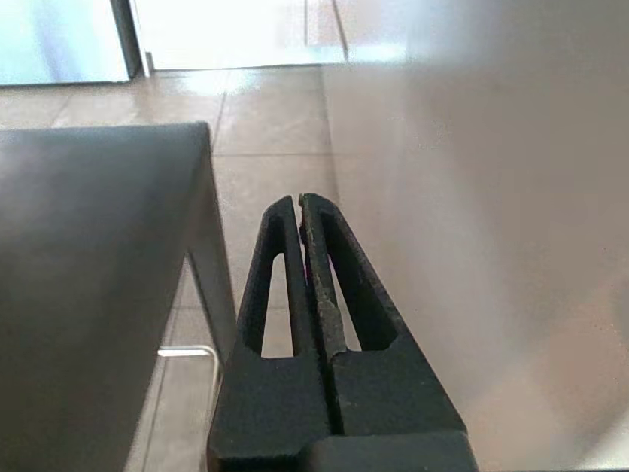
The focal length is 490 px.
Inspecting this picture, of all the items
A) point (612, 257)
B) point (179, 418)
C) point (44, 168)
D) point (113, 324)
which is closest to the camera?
point (612, 257)

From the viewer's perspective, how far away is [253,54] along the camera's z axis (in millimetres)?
1878

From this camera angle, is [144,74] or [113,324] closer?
[113,324]

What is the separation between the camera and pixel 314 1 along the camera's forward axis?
5.774 feet

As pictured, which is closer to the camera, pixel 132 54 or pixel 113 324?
pixel 113 324

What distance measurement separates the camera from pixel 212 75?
6.218 ft

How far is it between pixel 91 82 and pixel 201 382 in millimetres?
1470

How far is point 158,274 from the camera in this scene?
32.5 cm

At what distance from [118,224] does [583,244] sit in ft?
0.962

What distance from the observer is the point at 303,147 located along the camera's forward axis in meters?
1.524

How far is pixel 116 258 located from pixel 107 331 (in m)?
0.057

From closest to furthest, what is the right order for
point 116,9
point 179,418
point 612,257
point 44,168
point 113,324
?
point 612,257 < point 113,324 < point 44,168 < point 179,418 < point 116,9

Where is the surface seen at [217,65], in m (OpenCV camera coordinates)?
(-0.388, -0.687, 1.904)

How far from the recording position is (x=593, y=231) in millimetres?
151

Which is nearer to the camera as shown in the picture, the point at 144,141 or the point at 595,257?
the point at 595,257

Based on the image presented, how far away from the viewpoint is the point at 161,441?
80.4 centimetres

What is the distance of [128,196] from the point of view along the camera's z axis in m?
0.367

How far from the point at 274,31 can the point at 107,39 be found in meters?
0.629

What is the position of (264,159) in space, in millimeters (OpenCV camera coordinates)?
(-153, -236, 1476)

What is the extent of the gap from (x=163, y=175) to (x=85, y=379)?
0.187 metres

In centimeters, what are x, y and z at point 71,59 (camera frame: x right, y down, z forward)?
(-92.8, -68.0, 174.9)

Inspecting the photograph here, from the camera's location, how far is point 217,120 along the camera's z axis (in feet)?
5.431

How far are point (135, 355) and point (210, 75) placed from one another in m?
1.785
